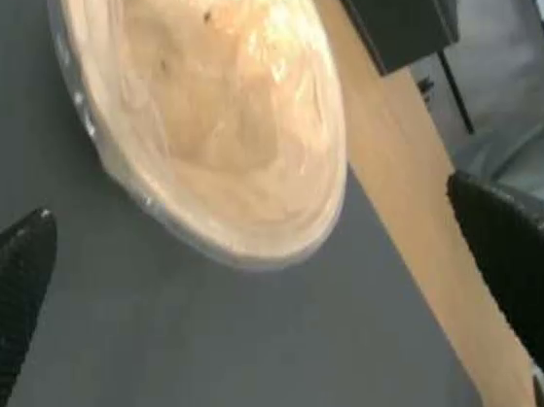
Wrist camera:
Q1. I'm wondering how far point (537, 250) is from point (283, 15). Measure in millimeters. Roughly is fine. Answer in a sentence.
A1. Between point (283, 15) and point (537, 250), the distance is 221 mm.

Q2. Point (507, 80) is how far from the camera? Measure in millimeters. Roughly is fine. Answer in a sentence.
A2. The range from the camera to point (507, 80) is 3003 mm.

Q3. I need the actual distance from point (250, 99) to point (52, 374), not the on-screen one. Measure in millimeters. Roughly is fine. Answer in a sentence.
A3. Between point (250, 99) and point (52, 374), the distance is 164 mm.

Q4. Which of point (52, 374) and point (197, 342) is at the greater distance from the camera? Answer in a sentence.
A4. As for point (52, 374) and point (197, 342), the farther away is point (197, 342).

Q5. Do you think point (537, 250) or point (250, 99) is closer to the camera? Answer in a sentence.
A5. Between point (537, 250) and point (250, 99), the one that comes first in depth is point (537, 250).

